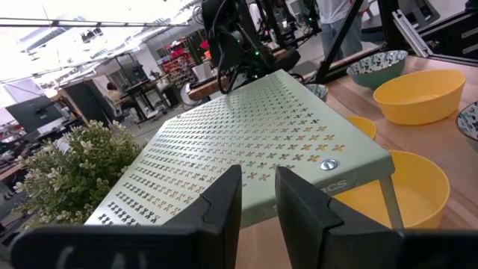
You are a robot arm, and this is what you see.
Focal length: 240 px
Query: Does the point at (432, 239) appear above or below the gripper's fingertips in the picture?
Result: In the picture, the point at (432, 239) is below the gripper's fingertips.
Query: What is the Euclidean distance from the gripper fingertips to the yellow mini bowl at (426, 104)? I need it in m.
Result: It measures 0.344 m.
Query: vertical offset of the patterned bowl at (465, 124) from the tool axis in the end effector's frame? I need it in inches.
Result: It's 1.0 in down.
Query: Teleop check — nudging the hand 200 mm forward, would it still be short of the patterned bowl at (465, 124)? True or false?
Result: false
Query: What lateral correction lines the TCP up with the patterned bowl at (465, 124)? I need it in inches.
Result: Best guess: 9.9 in to the right.
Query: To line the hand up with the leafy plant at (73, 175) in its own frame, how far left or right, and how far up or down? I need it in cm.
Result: Shift 22.7 cm to the left and 9.7 cm down.
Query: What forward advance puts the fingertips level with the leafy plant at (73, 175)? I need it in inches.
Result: The leafy plant at (73, 175): 6.9 in.
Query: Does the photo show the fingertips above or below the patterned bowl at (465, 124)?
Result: The fingertips appear below the patterned bowl at (465, 124) in the photo.
